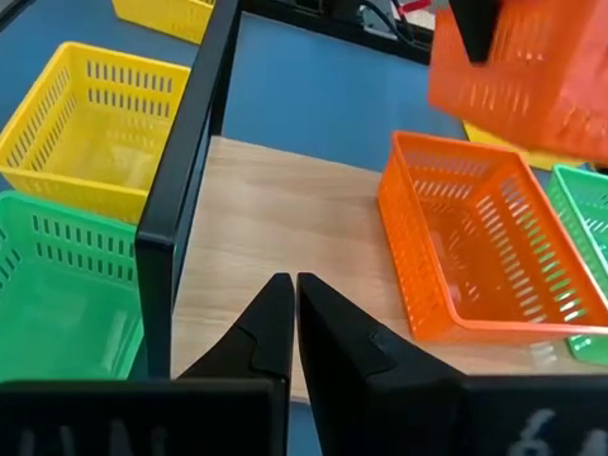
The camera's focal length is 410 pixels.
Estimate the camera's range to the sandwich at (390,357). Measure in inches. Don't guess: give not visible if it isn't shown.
not visible

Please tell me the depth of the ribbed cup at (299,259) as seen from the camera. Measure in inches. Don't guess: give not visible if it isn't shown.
not visible

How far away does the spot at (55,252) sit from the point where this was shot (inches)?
10.2

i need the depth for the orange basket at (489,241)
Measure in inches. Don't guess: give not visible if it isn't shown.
13.3

